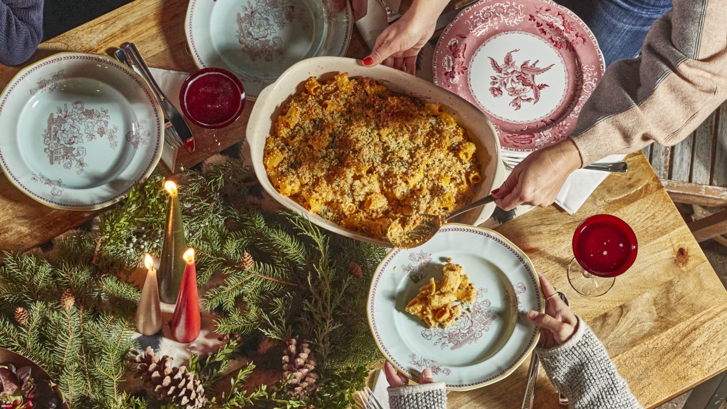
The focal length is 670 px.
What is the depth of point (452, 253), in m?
1.05
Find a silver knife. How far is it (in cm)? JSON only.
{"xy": [161, 98], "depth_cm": 104.6}
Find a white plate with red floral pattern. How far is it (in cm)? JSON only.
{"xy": [473, 331], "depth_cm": 103.7}
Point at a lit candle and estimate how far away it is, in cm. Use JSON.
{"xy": [172, 249], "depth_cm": 90.8}
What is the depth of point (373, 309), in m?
1.02
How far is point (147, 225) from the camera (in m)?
1.03
